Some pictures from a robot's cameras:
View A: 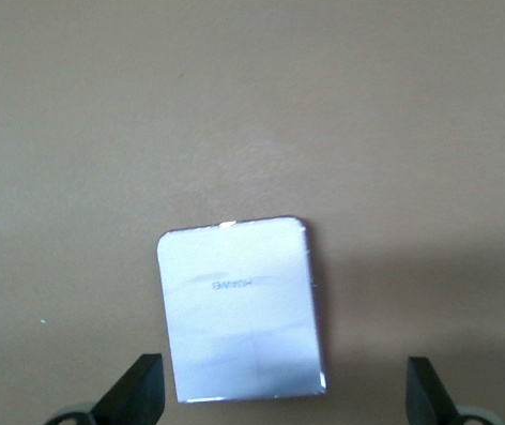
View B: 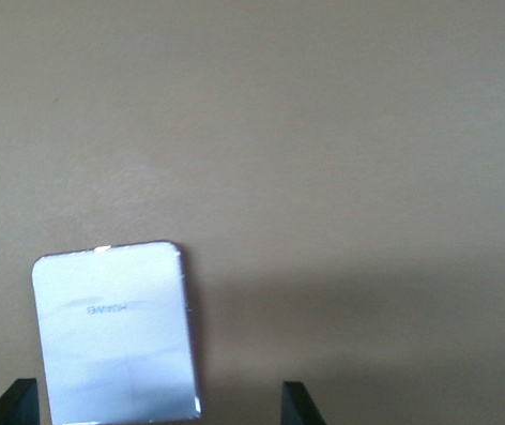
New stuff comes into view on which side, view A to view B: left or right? right
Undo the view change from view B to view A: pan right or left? right
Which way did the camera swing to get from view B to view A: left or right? left
